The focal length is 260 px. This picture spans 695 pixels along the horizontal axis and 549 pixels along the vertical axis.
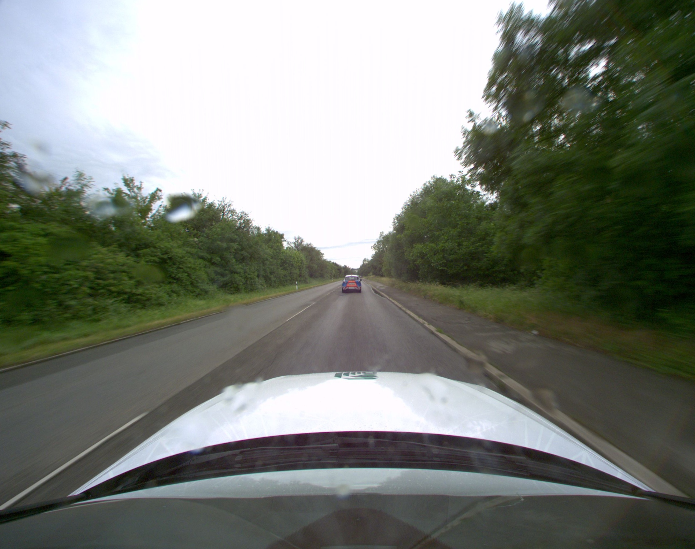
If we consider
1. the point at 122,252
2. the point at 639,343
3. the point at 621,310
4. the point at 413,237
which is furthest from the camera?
the point at 413,237

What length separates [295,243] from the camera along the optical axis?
61246mm

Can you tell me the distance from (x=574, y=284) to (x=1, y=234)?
17044 millimetres

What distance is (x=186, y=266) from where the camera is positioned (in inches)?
706

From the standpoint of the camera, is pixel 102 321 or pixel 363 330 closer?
pixel 363 330

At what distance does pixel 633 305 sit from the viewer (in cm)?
450

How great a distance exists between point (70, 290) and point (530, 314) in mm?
15097

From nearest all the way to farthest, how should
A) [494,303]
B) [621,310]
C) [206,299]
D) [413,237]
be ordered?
[621,310], [494,303], [206,299], [413,237]

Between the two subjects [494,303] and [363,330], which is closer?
[363,330]

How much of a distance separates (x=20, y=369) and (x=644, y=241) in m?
11.1

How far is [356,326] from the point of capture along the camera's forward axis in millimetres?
7597

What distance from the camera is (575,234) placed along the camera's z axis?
4448 millimetres

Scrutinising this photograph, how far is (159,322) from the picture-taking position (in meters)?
9.16

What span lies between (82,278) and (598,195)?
16.5m

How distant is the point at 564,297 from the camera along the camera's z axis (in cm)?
679

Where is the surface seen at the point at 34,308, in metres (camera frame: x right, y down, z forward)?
(-10.51, 1.14, 8.60)

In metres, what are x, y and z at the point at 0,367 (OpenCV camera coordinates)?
(-6.63, 1.76, 4.90)

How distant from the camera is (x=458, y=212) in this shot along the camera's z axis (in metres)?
17.1

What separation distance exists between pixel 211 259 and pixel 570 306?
25174 millimetres

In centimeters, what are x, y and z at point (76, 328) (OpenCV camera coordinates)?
(-893, 178, 840)

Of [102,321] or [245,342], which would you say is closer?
[245,342]

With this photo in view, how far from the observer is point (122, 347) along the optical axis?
6296 millimetres

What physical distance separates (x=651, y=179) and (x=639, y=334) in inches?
86.3
